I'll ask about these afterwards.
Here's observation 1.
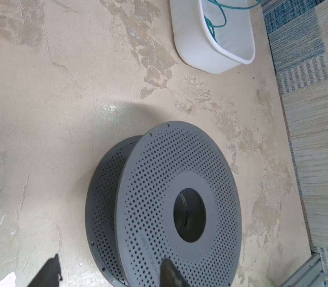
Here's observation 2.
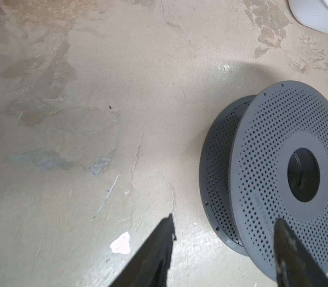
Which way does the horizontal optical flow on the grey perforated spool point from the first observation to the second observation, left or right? right
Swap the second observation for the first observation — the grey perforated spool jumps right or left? left
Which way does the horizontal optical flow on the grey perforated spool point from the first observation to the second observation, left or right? right
